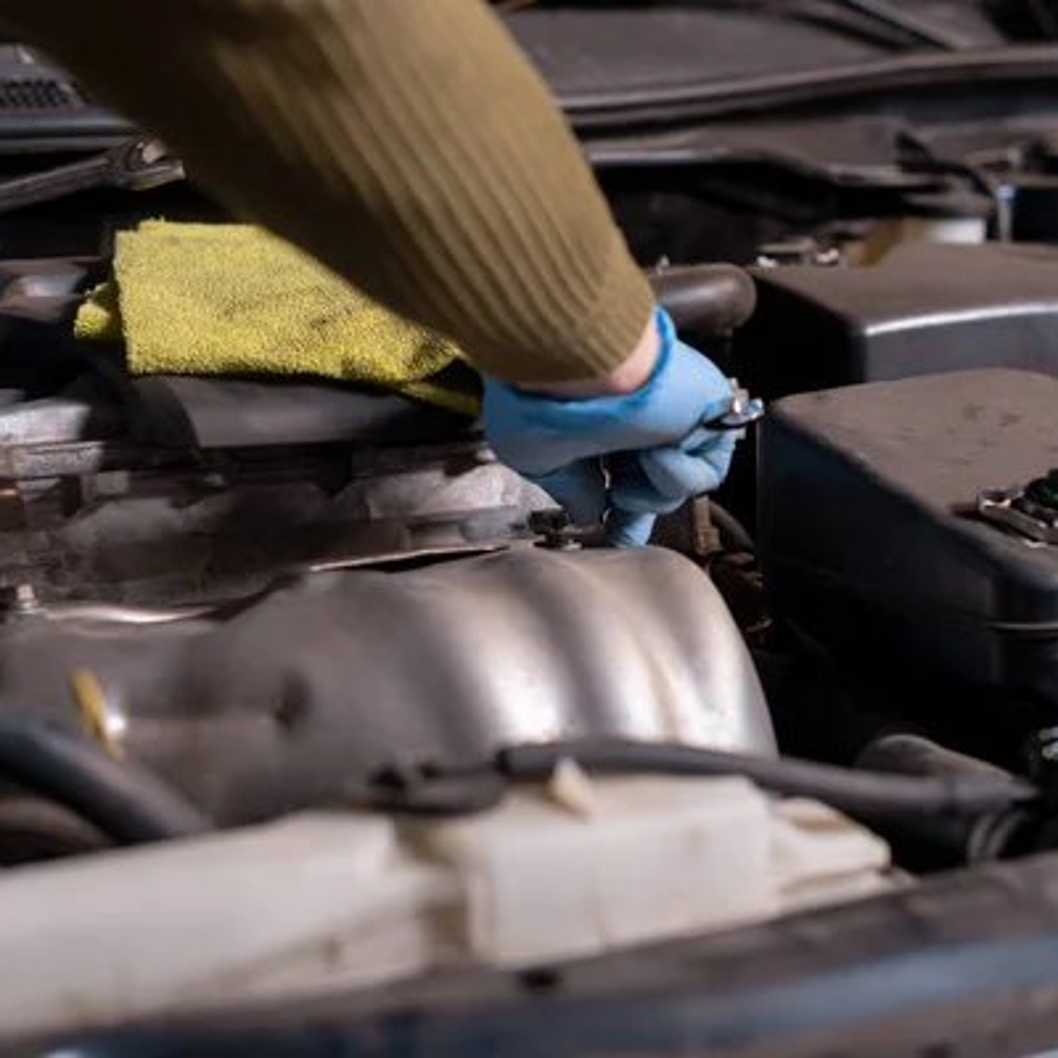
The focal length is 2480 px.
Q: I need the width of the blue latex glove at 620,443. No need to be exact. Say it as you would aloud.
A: Eleven centimetres.
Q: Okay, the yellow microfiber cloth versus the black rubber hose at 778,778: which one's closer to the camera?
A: The black rubber hose.
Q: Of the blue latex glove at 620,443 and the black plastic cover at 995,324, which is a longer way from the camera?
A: The black plastic cover.
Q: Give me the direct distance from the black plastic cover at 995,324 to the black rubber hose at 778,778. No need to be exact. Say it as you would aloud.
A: Forty-eight centimetres.
